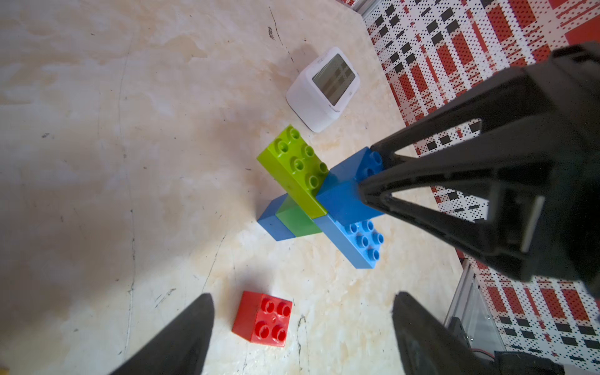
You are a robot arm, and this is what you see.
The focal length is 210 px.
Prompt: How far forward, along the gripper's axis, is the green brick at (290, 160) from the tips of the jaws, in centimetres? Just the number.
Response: 7.8

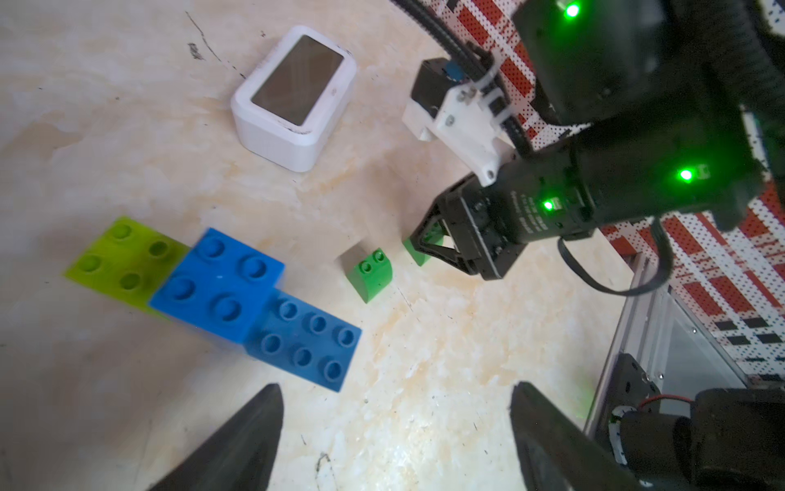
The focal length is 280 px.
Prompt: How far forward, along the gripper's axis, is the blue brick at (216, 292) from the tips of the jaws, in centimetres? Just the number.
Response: 1.8

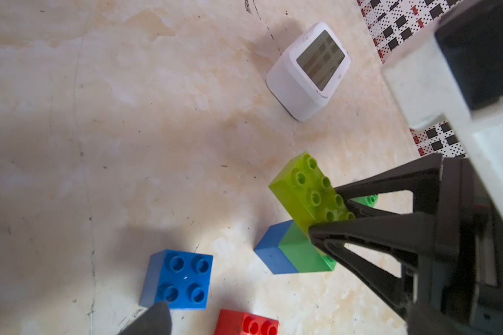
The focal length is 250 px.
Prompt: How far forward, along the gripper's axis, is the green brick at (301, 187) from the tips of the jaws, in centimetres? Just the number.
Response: 7.9

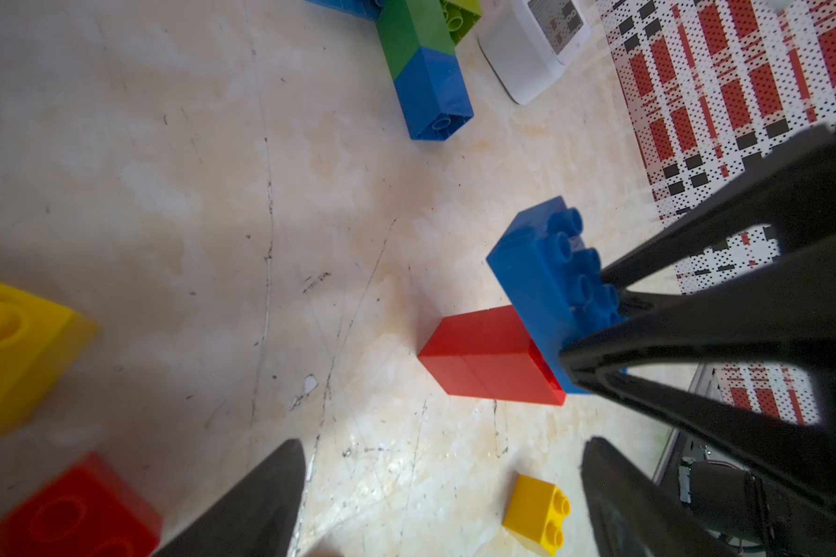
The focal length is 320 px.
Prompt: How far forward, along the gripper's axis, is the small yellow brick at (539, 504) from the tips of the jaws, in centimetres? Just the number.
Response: 5.1

